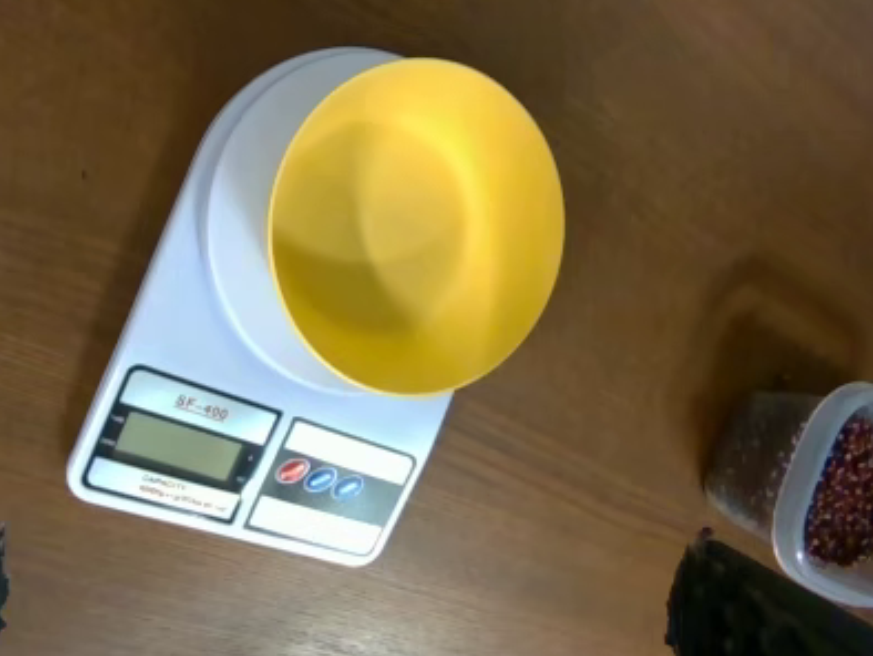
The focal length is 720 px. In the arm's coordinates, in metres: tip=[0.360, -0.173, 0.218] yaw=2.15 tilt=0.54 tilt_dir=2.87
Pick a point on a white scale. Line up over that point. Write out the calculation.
White scale: at (238, 446)
Where the gripper would land: (131, 347)
Gap right in the image ~ 0.043 m
Gap up in the image ~ -0.046 m
Image right, in the arm's axes = (cos(yaw), sin(yaw)) = (cos(2.15), sin(2.15)) = (-0.547, 0.837)
Image up, in the arm's axes = (-sin(yaw), cos(yaw)) = (-0.837, -0.547)
Move = gap right * image right + gap up * image up = 0.043 * (-0.547, 0.837) + (-0.046) * (-0.837, -0.547) = (0.015, 0.061) m
Goal = tip + move = (0.360, -0.173) + (0.015, 0.061) = (0.375, -0.112) m
Distance to move = sqrt(0.015**2 + 0.061**2) = 0.063 m
Lined up already (within 0.02 m)? 0.063 >= 0.02, so no
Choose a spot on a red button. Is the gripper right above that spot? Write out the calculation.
Red button: at (291, 473)
Where the gripper would land: (131, 347)
Gap right in the image ~ 0.068 m
Gap up in the image ~ -0.061 m
Image right, in the arm's axes = (cos(yaw), sin(yaw)) = (cos(2.15), sin(2.15)) = (-0.547, 0.837)
Image up, in the arm's axes = (-sin(yaw), cos(yaw)) = (-0.837, -0.547)
Move = gap right * image right + gap up * image up = 0.068 * (-0.547, 0.837) + (-0.061) * (-0.837, -0.547) = (0.014, 0.090) m
Goal = tip + move = (0.360, -0.173) + (0.014, 0.090) = (0.374, -0.083) m
Distance to move = sqrt(0.014**2 + 0.090**2) = 0.091 m
Lined up (within 0.02 m)? 0.091 >= 0.02, so no
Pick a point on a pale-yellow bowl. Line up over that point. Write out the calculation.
Pale-yellow bowl: at (415, 202)
Where the gripper would land: (131, 347)
Gap right in the image ~ 0.112 m
Gap up in the image ~ 0.058 m
Image right, in the arm's axes = (cos(yaw), sin(yaw)) = (cos(2.15), sin(2.15)) = (-0.547, 0.837)
Image up, in the arm's axes = (-sin(yaw), cos(yaw)) = (-0.837, -0.547)
Move = gap right * image right + gap up * image up = 0.112 * (-0.547, 0.837) + 0.058 * (-0.837, -0.547) = (-0.110, 0.062) m
Goal = tip + move = (0.360, -0.173) + (-0.110, 0.062) = (0.250, -0.111) m
Distance to move = sqrt((-0.110)**2 + 0.062**2) = 0.126 m
Lined up already (within 0.02 m)? 0.126 >= 0.02, so no
